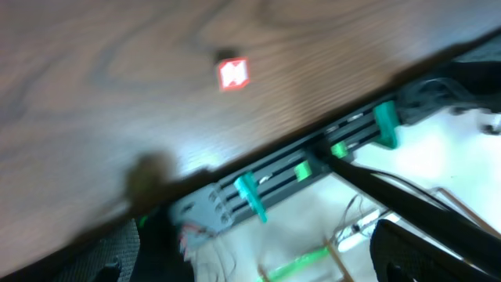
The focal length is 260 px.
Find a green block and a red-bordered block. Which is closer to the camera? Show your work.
Green block: at (301, 169), depth: about 36.3 cm
Red-bordered block: at (232, 69), depth: about 29.2 cm
Compare the depths: 29.2 < 36.3
Answer: red-bordered block
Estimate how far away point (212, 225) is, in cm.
32.7
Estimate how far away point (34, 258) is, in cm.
30.7
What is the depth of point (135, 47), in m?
0.28
